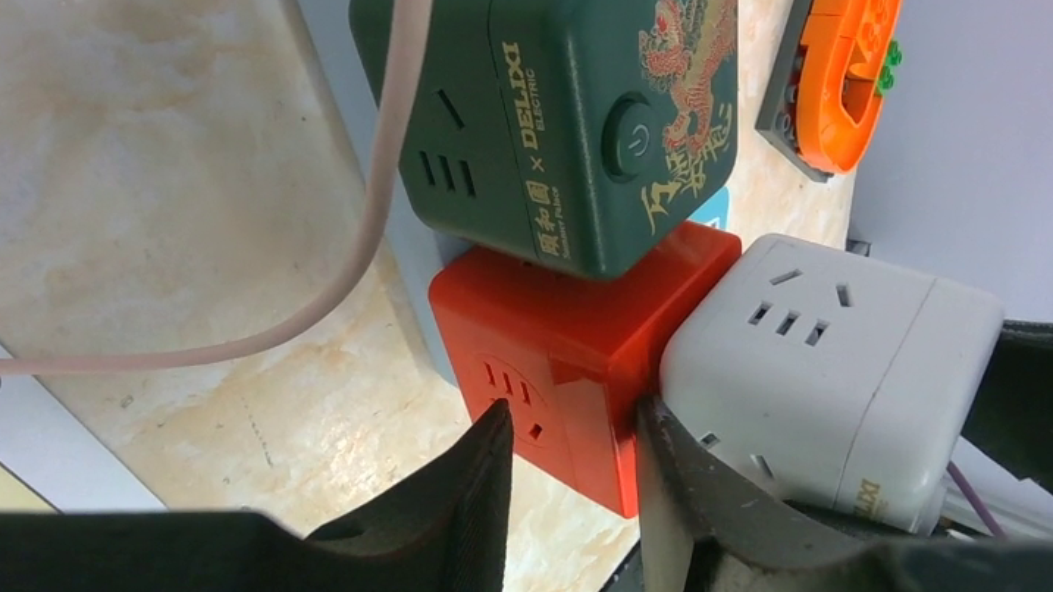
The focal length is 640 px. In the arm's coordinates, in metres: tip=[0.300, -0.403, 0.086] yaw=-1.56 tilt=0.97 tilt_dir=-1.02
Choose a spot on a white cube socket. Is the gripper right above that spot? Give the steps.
White cube socket: pixel (827, 357)
Spot straight below the gripper: (575, 410)
Gap right in the image ≈ 0.019 m
Gap up in the image ≈ 0.022 m
Image right, in the arm's axes = (cos(yaw), sin(yaw)) = (cos(-1.56), sin(-1.56)) = (0.011, -1.000)
Image up, in the arm's axes = (-sin(yaw), cos(yaw)) = (1.000, 0.011)
Move = gap right × image right + gap up × image up = 0.019 × (0.011, -1.000) + 0.022 × (1.000, 0.011) = (0.022, -0.019) m
Target = tip + move = (0.300, -0.403) + (0.022, -0.019) = (0.322, -0.422) m
Length of the move = √(0.022² + (-0.019)²) = 0.029 m
Lined up (within 0.02 m)? 0.029 ≥ 0.02, so no
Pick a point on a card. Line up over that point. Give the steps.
Card: pixel (27, 463)
Spot straight below the gripper: (575, 410)
Gap right in the image ≈ -0.087 m
Gap up in the image ≈ 0.000 m
Image right, in the arm's axes = (cos(yaw), sin(yaw)) = (cos(-1.56), sin(-1.56)) = (0.011, -1.000)
Image up, in the arm's axes = (-sin(yaw), cos(yaw)) = (1.000, 0.011)
Move = gap right × image right + gap up × image up = -0.087 × (0.011, -1.000) + 0.000 × (1.000, 0.011) = (-0.001, 0.087) m
Target = tip + move = (0.300, -0.403) + (-0.001, 0.087) = (0.299, -0.316) m
Length of the move = √((-0.001)² + 0.087²) = 0.087 m
Lined up already (within 0.02 m)? 0.087 ≥ 0.02, so no
